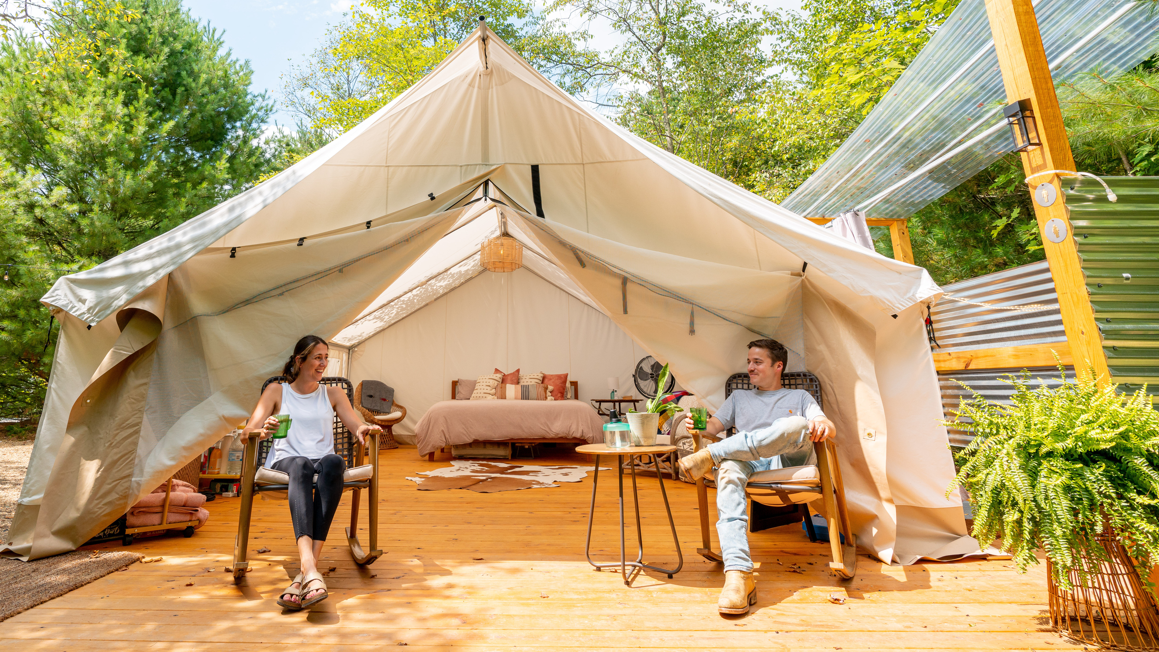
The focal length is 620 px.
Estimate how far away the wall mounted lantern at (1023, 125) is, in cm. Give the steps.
Edges: (1014, 101), (1029, 149)
Actual size ≈ 17.8 cm
Size in pixels = √((1029 - 1014)² + (149 - 101)²) = 50 px
Depth = focal length · actual size / size in pixels = 620 · 17.8 / 50 = 220.7 cm
